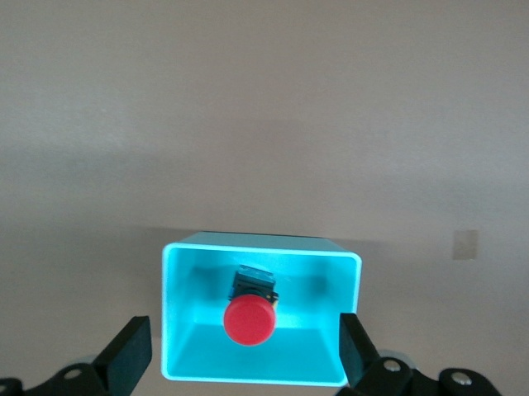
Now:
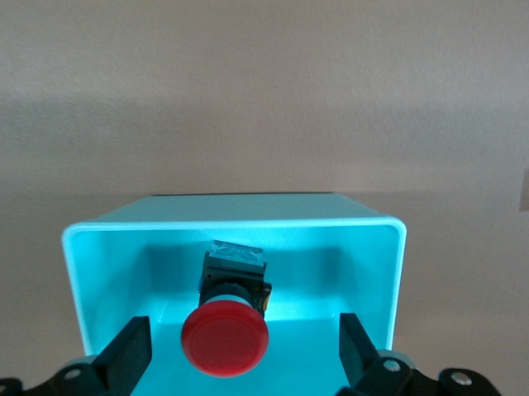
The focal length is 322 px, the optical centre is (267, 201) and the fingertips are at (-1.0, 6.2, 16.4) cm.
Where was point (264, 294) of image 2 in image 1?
[273, 299]
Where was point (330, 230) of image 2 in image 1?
[317, 264]
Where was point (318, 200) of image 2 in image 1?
[311, 241]
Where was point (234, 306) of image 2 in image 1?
[257, 299]
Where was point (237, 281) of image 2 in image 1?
[257, 289]
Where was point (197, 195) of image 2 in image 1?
[233, 233]
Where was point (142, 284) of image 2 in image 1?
[190, 292]
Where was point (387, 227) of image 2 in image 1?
[349, 258]
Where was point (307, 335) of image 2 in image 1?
[299, 338]
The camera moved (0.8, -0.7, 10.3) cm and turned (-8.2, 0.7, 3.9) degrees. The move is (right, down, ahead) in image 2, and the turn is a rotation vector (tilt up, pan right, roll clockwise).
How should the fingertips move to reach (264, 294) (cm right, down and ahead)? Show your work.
Same point in image 1: (273, 299)
Lens distortion: small
Corrected for the turn = (273, 299) rotated by (8.2, -0.7, -3.9) degrees = (274, 250)
Parallax in y = 250 − 294 = -44 px
Pixels from centre = 250 − 201 = 49 px
Depth = (focal length × move down − pixels from centre × move ahead) ÷ parallax = (322 × (-0.7) − 49 × 10.3) ÷ (-44) = (-225.4 − 504.7) ÷ (-44) = -730.1 ÷ (-44) = 16.6 cm
Right of the camera = (x − centre x) × depth ÷ focal length = (264 − 267) × 16.6 ÷ 322 = -0.2 cm
Down from the camera = (y − centre y) × depth ÷ focal length = (294 − 201) × 16.6 ÷ 322 = 4.8 cm
Offset = (right, down, depth) − fingertips = (-0.2, 4.8, 16.6) − (-1.0, 6.2, 16.4) = (0.8, -1.4, 0.2) cm
Between the fingers? maybe
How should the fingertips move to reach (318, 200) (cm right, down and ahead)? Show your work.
Same point in image 1: (311, 241)
Lens distortion: small, but the parallax is too slight for a reliable depth
Depth by eye ≈ 18.1 cm
Right of the camera = (x − centre x) × depth ÷ focal length = (318 − 267) × 18.1 ÷ 322 = 2.9 cm
Down from the camera = (y − centre y) × depth ÷ focal length = (200 − 201) × 18.1 ÷ 322 = -0.1 cm
Offset = (right, down, depth) − fingertips = (2.9, -0.1, 18.1) − (-1.0, 6.2, 16.4) = (3.9, -6.3, 1.7) cm
Between the fingers? no
